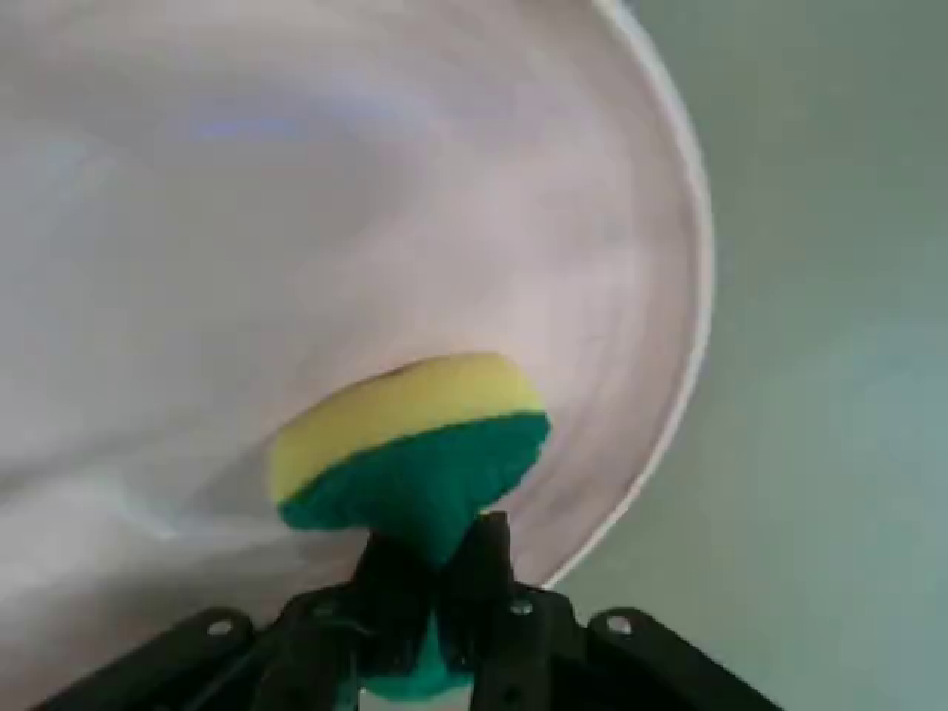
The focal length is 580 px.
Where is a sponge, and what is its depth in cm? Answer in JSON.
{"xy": [403, 455], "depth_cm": 13.9}
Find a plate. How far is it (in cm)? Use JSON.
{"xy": [271, 203], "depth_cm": 12.0}
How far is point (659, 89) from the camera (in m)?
0.111
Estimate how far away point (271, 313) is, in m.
0.130
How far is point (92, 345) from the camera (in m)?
0.120
